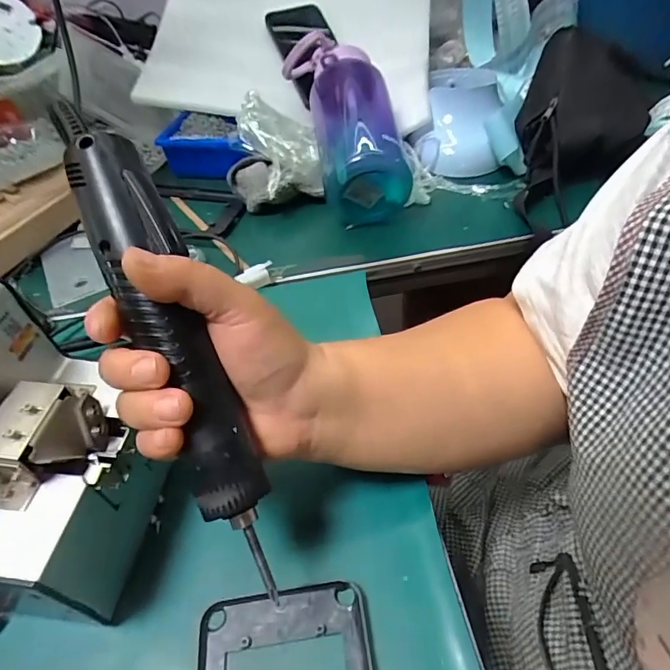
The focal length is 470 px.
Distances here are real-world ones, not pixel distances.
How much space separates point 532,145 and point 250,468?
0.456m

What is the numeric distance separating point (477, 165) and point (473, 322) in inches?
12.01

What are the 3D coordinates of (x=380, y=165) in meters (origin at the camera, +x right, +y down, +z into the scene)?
(0.042, -0.159, 0.438)

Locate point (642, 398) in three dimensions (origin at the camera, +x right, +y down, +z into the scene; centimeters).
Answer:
(14.3, 2.9, 21.9)

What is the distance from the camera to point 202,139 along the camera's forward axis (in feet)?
1.854

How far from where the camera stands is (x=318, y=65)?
0.527m

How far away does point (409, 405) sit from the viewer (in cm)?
25.5

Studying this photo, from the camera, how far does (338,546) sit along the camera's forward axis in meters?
0.275

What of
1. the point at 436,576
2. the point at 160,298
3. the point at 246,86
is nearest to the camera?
the point at 160,298

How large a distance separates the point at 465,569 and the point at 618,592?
0.192 meters

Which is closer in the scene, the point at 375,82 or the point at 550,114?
the point at 550,114

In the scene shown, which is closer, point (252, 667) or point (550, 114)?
point (252, 667)

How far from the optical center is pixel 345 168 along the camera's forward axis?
432 mm

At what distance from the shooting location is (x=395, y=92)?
588 millimetres

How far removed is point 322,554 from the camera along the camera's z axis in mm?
272

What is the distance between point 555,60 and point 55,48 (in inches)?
25.30

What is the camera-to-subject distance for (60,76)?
60.0 cm

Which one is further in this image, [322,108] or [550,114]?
[322,108]

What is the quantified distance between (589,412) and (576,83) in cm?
39.3

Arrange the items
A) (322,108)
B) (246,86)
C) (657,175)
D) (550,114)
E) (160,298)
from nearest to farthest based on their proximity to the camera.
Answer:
(160,298)
(657,175)
(550,114)
(322,108)
(246,86)

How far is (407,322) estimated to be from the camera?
1.668ft

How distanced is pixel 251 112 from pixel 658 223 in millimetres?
425

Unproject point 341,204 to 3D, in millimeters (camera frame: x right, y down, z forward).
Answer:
(6, -132, 473)
